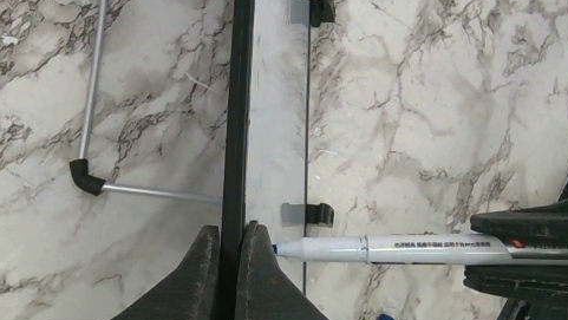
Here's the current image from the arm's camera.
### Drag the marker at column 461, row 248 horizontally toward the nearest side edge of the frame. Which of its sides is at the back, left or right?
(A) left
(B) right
(A) left

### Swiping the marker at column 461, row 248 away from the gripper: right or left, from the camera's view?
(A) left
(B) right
(B) right

